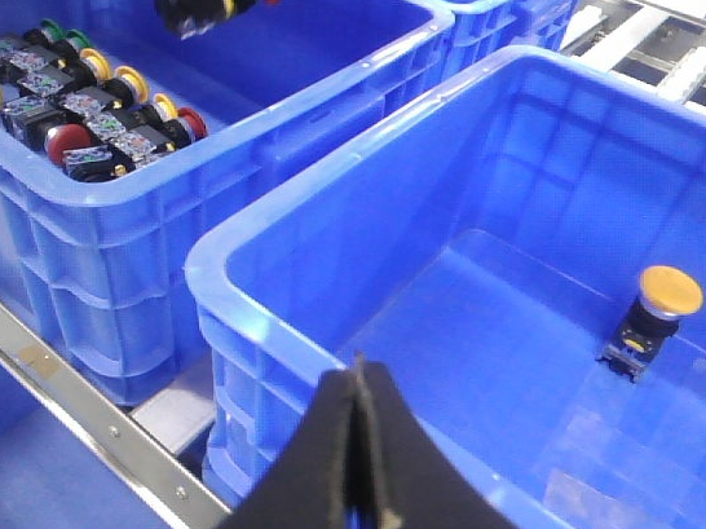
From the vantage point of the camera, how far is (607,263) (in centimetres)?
48.6

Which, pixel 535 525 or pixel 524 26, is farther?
pixel 524 26

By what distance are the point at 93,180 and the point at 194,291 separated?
0.977 ft

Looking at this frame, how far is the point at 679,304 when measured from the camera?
399mm

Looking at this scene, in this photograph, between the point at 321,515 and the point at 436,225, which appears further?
the point at 436,225

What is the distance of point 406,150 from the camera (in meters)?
0.361

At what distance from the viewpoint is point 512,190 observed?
0.503m

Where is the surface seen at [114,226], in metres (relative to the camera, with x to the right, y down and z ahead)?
(-0.109, -0.017, 0.289)

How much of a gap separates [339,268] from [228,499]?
0.446 feet

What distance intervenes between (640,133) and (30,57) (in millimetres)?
529

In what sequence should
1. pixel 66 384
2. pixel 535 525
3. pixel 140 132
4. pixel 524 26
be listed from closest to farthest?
pixel 535 525 → pixel 66 384 → pixel 140 132 → pixel 524 26

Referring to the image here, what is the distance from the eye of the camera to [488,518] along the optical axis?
0.231 feet

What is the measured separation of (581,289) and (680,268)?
0.244 feet

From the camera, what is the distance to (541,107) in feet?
1.494

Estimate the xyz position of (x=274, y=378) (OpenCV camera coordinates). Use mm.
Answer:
(-30, 43, 245)

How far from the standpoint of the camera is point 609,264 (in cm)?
48.5

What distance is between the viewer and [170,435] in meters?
0.360

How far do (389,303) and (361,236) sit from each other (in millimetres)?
113

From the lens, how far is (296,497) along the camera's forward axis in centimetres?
7.5

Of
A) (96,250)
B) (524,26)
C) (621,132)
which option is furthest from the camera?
(524,26)

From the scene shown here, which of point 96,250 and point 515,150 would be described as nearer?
point 96,250

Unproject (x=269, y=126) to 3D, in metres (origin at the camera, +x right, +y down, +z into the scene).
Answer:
(-0.044, -0.073, 0.332)

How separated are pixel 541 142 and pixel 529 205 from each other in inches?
2.10
